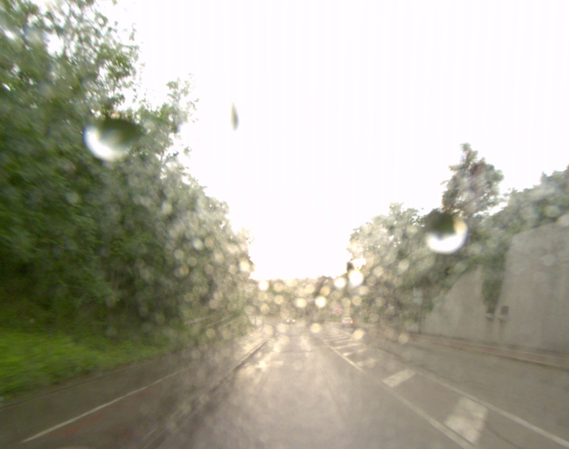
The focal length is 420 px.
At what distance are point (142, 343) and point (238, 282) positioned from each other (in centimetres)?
1635

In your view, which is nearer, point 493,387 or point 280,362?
point 493,387

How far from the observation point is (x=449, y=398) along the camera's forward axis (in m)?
9.42

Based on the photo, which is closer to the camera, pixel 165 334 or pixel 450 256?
pixel 165 334

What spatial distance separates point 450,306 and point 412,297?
8619mm

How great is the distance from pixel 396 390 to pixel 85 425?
24.6 feet

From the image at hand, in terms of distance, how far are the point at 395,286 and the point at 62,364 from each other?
133 feet

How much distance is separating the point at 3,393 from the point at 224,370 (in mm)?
6410

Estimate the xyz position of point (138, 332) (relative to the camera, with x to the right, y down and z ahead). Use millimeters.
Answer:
(-6274, 4621, 17722)

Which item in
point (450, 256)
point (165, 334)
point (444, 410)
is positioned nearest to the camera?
point (444, 410)

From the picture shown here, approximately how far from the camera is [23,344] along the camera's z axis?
33.1 feet

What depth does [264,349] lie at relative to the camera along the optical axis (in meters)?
22.1

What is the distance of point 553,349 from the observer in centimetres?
1548

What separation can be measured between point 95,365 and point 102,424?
439 centimetres

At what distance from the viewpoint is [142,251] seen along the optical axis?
51.4ft

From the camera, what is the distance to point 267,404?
7638mm

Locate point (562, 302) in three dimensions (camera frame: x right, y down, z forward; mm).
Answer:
(10573, 2954, 15813)

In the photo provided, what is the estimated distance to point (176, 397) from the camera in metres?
7.82

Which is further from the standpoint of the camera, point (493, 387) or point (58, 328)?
point (58, 328)

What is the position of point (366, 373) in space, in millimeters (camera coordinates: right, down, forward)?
(2847, 5069, 13855)

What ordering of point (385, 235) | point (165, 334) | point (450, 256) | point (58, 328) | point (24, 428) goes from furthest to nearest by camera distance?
point (385, 235)
point (450, 256)
point (165, 334)
point (58, 328)
point (24, 428)

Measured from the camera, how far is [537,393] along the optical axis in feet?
33.6

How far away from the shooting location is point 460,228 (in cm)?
2685
